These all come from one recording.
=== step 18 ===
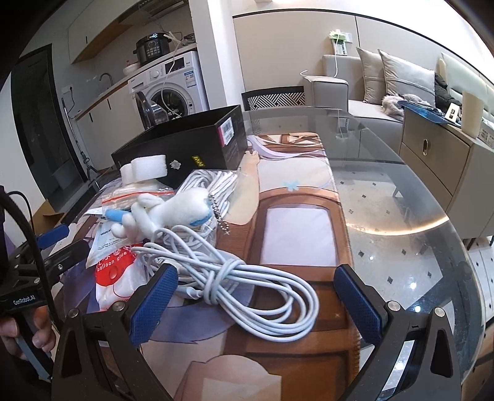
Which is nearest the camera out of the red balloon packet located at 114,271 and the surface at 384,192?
the red balloon packet located at 114,271
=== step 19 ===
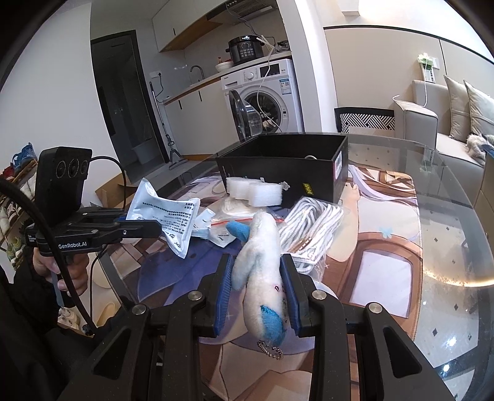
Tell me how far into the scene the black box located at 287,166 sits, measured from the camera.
22.0 centimetres
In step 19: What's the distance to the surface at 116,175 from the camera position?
125.1 centimetres
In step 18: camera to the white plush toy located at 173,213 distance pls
13.0 centimetres
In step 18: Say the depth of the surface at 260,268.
11.5 centimetres
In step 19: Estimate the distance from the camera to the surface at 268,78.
103.0 centimetres
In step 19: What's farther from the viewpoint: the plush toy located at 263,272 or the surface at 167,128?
the surface at 167,128
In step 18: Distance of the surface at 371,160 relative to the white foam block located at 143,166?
28.4 centimetres
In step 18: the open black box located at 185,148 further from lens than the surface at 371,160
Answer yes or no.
no
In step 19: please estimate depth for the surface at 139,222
16.6 centimetres
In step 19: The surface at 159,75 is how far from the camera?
170.7 centimetres
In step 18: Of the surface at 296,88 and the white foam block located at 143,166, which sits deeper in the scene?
the surface at 296,88
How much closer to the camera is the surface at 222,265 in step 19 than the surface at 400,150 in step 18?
54.2 centimetres
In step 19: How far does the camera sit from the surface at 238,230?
13.9 centimetres
